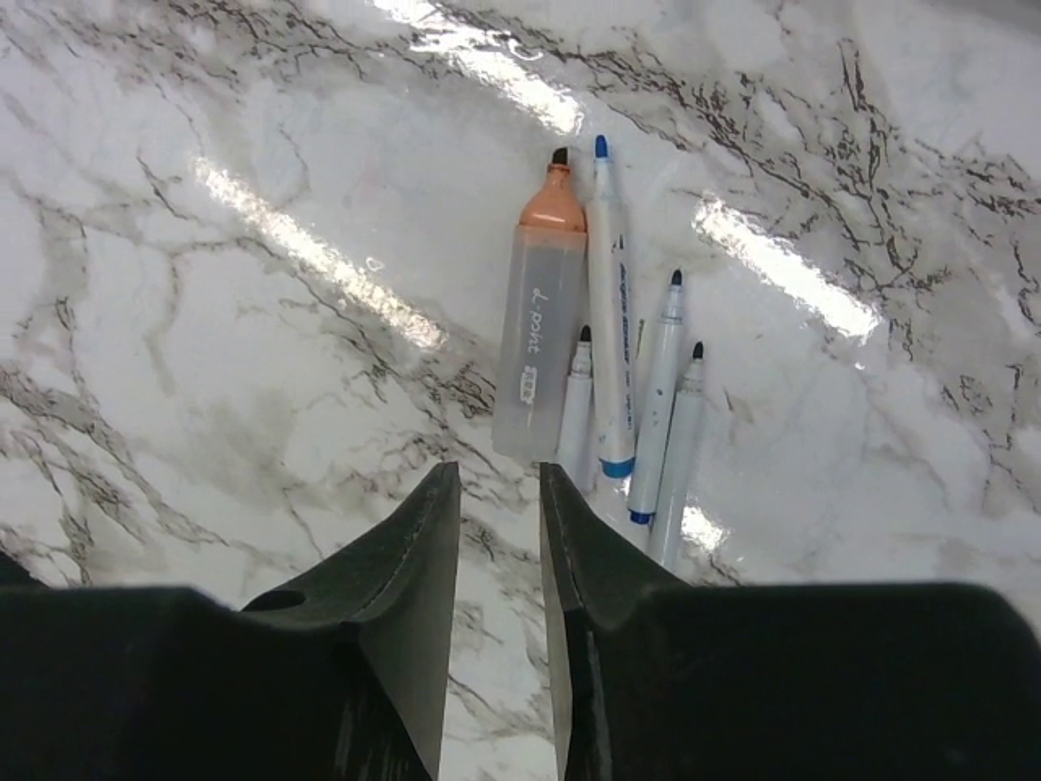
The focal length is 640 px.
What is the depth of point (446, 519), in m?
0.125
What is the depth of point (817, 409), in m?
0.212
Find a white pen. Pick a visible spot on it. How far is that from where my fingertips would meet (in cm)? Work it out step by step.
Where the fingertips would meet: pixel (498, 478), depth ≈ 14.9 cm
White pen: pixel (656, 414), depth ≈ 21.9 cm
Ahead = object depth − fingertip depth = 21.9 − 14.9 = 7.0 cm
Right of the fingertips ≈ 5.1 cm
Down from the fingertips ≈ -1.3 cm
Straight-line distance = √(ahead² + right² + down²) = √(7.0² + 5.1² + (-1.3)²) = 8.8 cm
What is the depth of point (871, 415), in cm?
20.9
